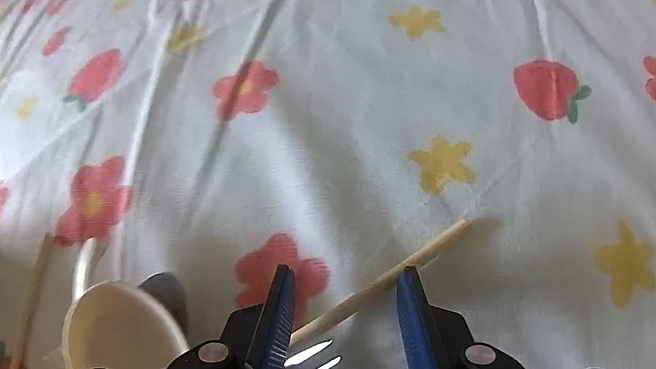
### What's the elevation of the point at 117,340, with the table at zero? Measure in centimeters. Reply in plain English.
Relative to the table, the height of the point at 117,340 is 1.8 cm.

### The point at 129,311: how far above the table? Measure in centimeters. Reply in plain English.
Relative to the table, the height of the point at 129,311 is 2.1 cm.

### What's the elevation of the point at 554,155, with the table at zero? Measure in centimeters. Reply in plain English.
The point at 554,155 is 0.0 cm above the table.

